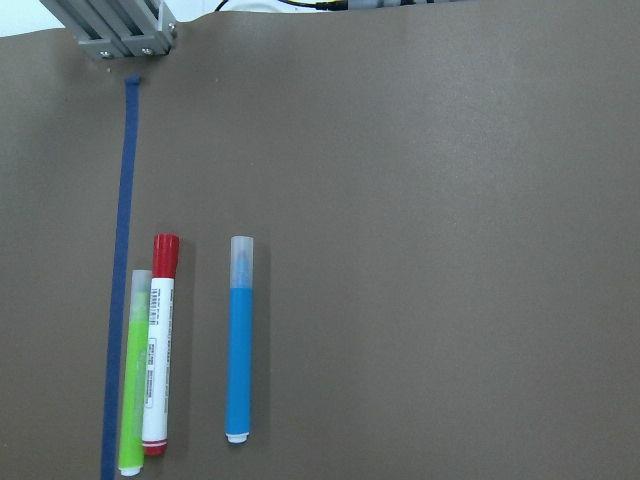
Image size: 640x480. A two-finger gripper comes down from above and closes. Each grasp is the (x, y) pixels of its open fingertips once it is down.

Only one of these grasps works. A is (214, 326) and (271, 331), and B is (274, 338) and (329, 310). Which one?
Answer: A

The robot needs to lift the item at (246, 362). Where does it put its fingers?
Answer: [[215, 335], [268, 335]]

